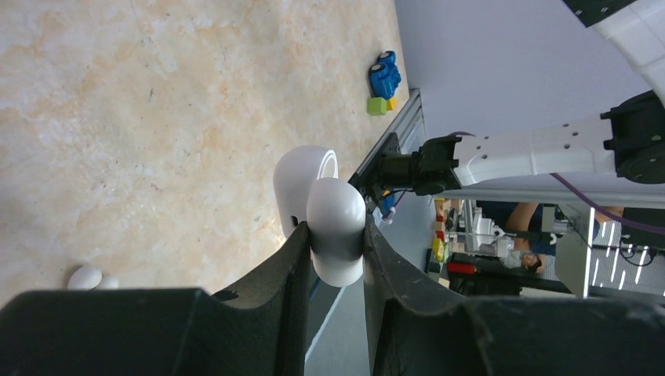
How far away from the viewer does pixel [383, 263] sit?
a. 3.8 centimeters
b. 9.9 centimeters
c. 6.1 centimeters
b. 9.9 centimeters
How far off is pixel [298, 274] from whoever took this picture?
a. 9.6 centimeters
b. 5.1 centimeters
a. 9.6 centimeters
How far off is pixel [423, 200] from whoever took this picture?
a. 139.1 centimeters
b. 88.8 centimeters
b. 88.8 centimeters
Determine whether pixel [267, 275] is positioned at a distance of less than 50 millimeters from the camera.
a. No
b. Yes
a. No
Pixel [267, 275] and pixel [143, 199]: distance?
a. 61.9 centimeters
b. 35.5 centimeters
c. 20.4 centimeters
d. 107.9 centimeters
c. 20.4 centimeters
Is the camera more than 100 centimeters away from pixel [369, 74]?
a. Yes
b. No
b. No
